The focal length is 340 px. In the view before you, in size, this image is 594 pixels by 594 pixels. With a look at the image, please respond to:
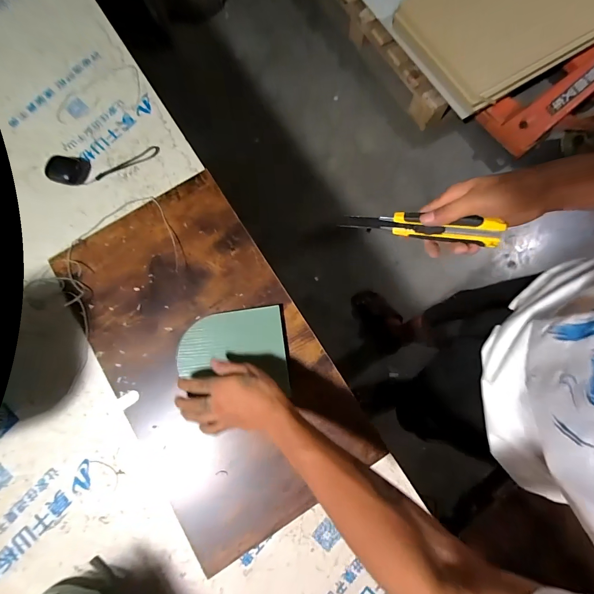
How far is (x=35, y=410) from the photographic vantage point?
0.533 m

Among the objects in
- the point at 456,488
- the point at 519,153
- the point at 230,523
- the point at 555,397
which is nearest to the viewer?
the point at 555,397

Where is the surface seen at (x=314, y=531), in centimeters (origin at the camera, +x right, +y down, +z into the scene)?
(2.5, 34.6, 49.6)

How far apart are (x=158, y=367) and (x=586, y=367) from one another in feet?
1.757

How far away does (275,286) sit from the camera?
0.572 metres

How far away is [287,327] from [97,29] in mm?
708

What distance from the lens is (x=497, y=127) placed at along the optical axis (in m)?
1.497

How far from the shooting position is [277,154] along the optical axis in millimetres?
1701

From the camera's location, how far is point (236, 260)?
0.583 metres

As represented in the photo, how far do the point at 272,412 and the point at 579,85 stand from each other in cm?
171.5

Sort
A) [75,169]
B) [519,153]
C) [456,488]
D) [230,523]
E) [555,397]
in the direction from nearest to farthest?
[555,397]
[230,523]
[75,169]
[456,488]
[519,153]

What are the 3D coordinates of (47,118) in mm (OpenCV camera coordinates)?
(-474, -340, 642)

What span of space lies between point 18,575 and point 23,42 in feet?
3.020

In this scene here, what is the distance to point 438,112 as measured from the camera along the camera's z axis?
1547 mm

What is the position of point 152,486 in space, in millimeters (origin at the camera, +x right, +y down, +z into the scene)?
(-220, 289, 514)

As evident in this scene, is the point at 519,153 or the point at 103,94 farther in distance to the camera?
the point at 519,153

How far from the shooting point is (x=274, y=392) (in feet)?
1.472

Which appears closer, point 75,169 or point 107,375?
point 107,375

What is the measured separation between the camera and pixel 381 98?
1672mm

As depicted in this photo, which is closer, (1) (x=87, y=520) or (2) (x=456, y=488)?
(1) (x=87, y=520)

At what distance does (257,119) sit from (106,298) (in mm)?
1422

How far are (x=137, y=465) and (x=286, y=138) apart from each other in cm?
158.0

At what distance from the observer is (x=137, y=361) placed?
0.548 metres
